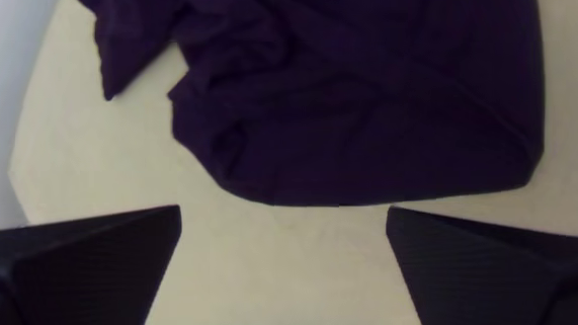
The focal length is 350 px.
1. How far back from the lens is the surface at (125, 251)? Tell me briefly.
It's 7.4 cm away.
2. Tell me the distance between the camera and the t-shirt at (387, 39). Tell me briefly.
Its depth is about 19.0 cm.
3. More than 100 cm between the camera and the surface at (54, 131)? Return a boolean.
False
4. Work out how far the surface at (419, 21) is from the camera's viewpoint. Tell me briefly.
Roughly 18.2 cm.
